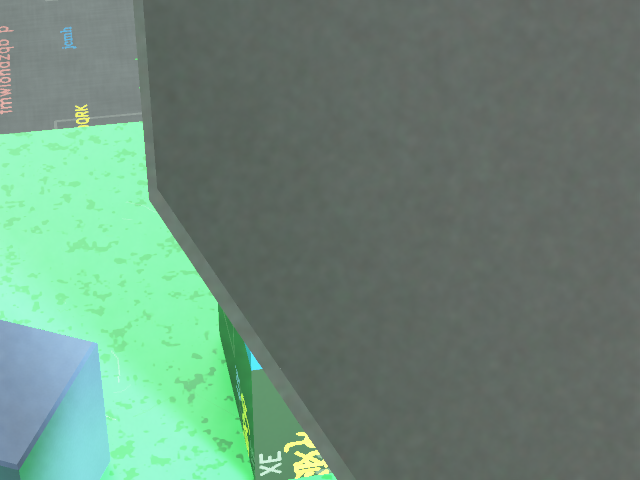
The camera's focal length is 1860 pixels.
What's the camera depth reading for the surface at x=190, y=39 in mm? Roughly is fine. Somewhere near 449 mm.
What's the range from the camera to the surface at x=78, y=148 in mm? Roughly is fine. Close to 736 mm.
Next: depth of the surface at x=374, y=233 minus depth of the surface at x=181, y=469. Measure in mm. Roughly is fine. I'd say -230 mm.
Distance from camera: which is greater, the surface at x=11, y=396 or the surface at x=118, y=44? The surface at x=118, y=44 is the farther one.
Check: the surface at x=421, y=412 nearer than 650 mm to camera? Yes.
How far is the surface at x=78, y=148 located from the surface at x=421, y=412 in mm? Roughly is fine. 379 mm or so.
